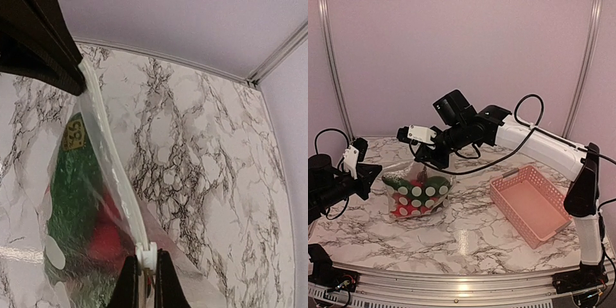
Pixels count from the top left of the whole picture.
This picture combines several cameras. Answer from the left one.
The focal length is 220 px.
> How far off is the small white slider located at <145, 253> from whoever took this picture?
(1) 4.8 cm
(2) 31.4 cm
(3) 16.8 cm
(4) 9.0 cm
4
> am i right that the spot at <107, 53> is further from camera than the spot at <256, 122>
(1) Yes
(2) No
2
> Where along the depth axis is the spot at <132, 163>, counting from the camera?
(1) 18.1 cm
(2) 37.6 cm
2
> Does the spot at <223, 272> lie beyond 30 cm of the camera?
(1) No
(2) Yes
2
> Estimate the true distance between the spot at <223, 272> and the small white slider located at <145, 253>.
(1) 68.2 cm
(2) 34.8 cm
2
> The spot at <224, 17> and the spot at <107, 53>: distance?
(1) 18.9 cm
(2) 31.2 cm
2
